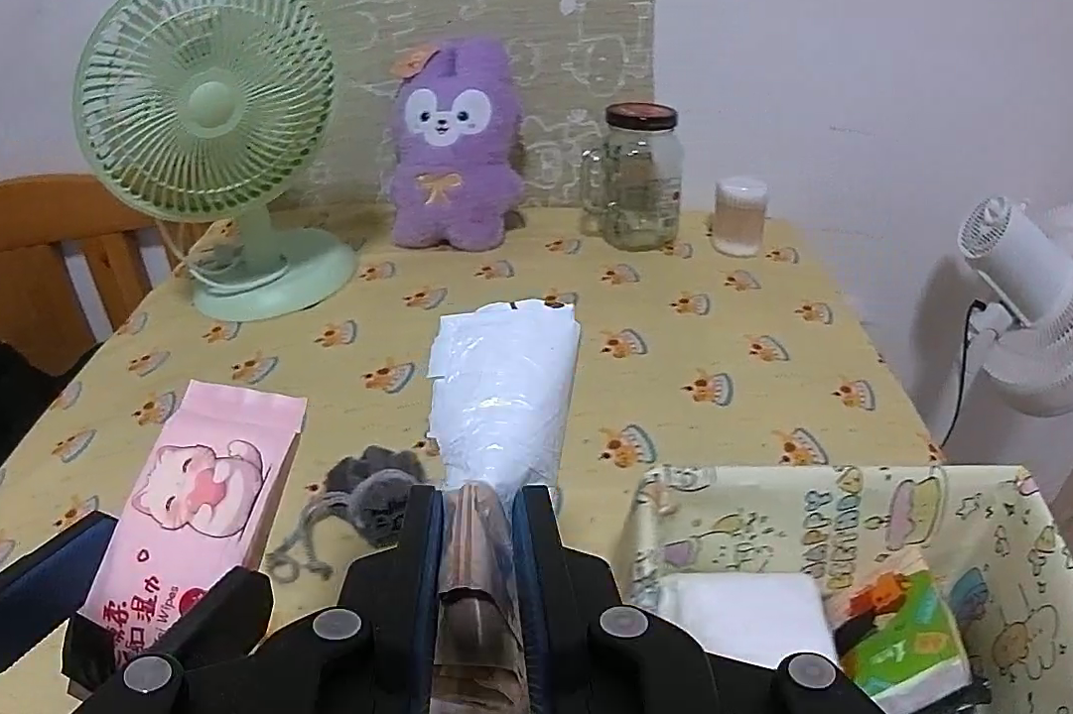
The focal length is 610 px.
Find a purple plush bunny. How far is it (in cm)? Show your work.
Location: (455, 123)
Opposite edges: (397, 144), (512, 144)
Size in pixels = 512 - 397 = 115 px
Physical size ≈ 11.6 cm
Depth = focal length · physical size / size in pixels = 610 · 11.6 / 115 = 61.5 cm
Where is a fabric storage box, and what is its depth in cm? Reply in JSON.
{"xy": [984, 526], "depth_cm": 20.6}
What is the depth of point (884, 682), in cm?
17.1
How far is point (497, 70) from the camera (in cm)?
58.0
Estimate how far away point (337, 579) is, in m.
0.304
